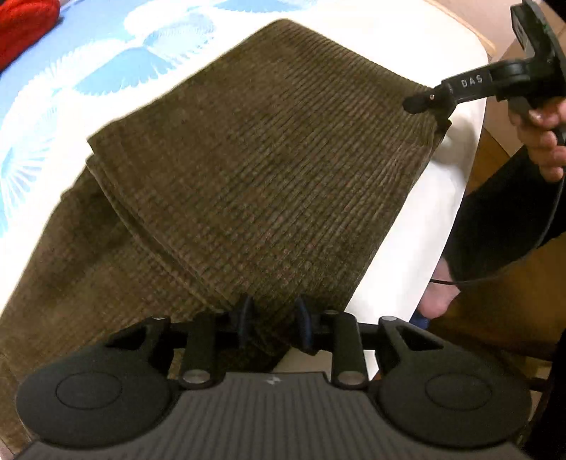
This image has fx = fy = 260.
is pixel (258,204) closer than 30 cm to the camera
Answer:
yes
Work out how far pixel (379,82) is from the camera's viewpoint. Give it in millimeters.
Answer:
around 243 mm
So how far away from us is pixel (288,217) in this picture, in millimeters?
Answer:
around 180 mm
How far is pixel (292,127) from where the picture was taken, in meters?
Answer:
around 0.208 m
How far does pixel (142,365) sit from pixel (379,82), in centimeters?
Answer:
around 31.6 cm
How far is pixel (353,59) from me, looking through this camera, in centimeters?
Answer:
around 24.8 cm
